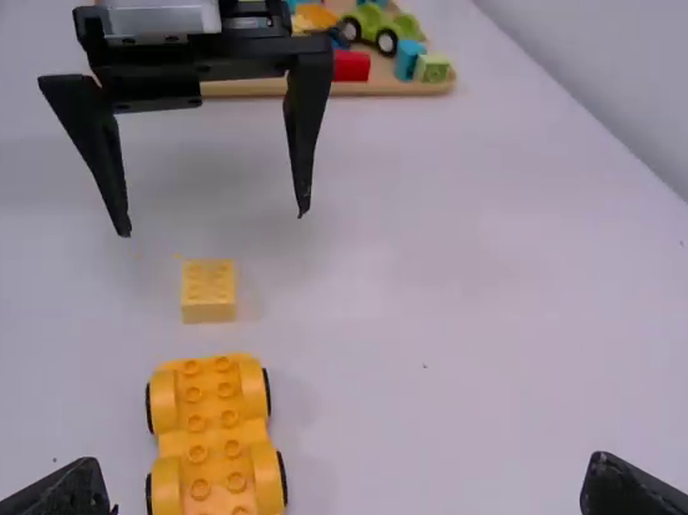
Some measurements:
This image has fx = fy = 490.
Q: Suppose you drive the end effector forward by 300 mm. Would you still come up short of the yellow studded block at pixel (209, 279)?
A: No
Q: Tell me whether the yellow studded block at pixel (209, 279) sits left of the fingers.
A: Yes
